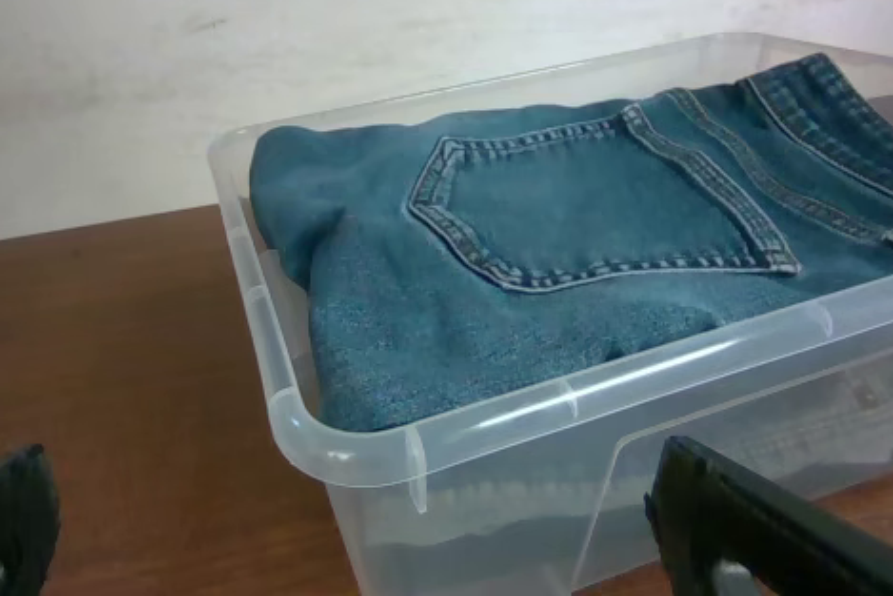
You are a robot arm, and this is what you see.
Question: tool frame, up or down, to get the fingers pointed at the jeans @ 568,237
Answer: Go down.

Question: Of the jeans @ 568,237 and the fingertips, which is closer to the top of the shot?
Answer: The jeans @ 568,237 is nearer the top of the shot than the fingertips.

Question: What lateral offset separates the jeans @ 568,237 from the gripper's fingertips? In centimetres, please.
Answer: Looks like 9.6 centimetres to the right.

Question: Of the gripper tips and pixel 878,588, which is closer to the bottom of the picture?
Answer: Pixel 878,588 is closer to the bottom edge than the gripper tips.

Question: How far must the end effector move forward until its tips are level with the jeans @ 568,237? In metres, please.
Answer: 0.187 metres along the approach axis.

